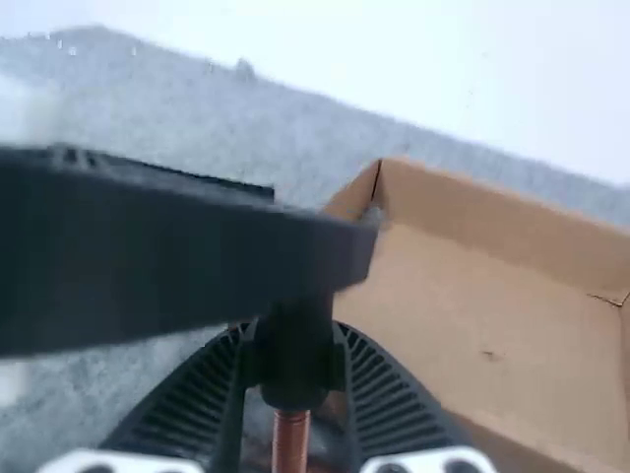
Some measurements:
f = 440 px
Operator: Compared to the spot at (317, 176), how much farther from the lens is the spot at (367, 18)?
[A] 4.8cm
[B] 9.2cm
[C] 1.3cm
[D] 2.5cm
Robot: [B] 9.2cm
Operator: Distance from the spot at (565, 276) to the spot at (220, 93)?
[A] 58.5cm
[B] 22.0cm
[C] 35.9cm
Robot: [C] 35.9cm
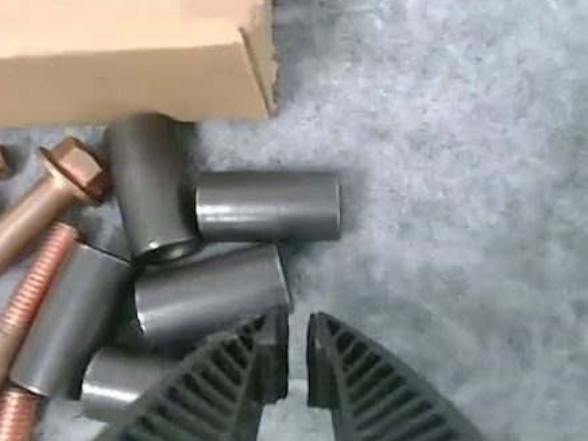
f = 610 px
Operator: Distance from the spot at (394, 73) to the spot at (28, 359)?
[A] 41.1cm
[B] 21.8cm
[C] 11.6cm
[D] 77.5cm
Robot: [C] 11.6cm
